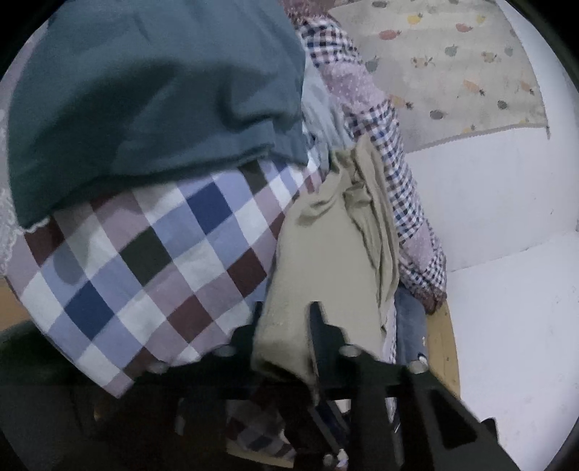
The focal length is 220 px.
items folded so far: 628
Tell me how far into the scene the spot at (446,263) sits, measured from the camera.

1.516 m from the camera.

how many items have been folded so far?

628 items

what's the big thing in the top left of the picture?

a dark blue-grey pillow

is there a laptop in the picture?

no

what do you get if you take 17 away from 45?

28

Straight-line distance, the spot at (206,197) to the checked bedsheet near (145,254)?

roughly 0.049 m

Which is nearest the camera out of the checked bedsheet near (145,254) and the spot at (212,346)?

The checked bedsheet near (145,254) sits closer.

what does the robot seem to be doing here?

handling a beige cloth on a bed

